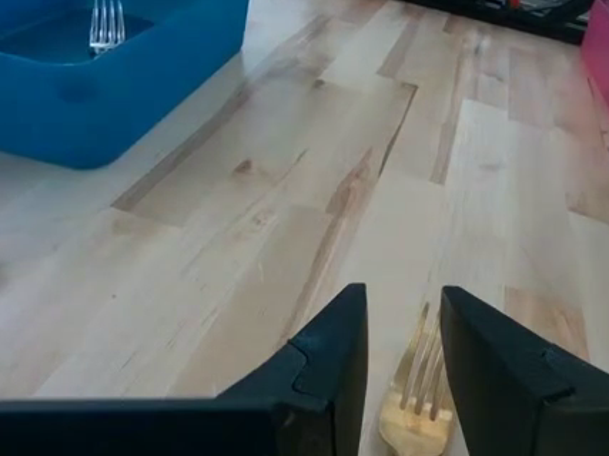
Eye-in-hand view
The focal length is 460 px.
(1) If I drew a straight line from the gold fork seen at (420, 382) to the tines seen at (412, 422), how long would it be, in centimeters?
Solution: Straight line: 2.4 cm.
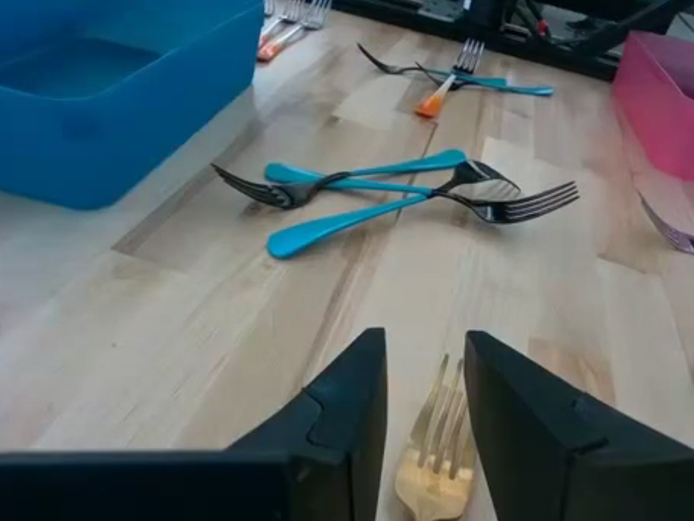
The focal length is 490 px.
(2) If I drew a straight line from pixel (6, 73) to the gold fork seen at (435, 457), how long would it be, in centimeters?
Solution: Straight line: 42.1 cm.
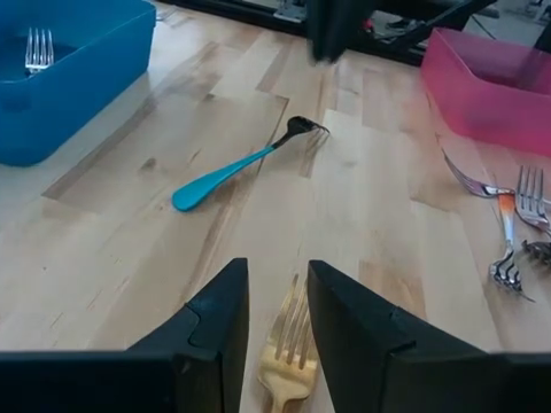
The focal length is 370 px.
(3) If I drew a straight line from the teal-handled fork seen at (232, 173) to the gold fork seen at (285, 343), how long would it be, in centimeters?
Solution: Straight line: 14.1 cm.
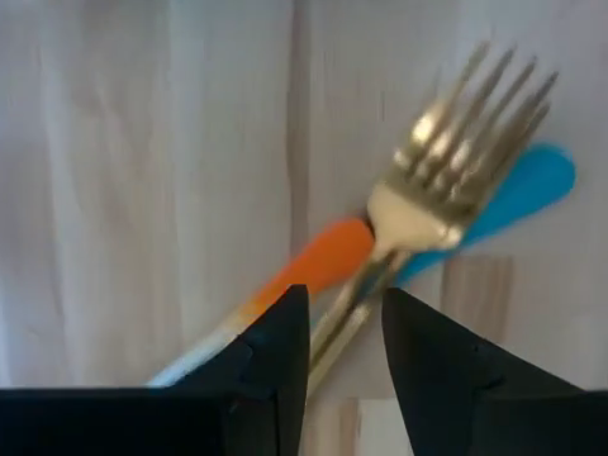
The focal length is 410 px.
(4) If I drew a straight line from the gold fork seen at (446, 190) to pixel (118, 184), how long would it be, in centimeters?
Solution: Straight line: 10.5 cm.
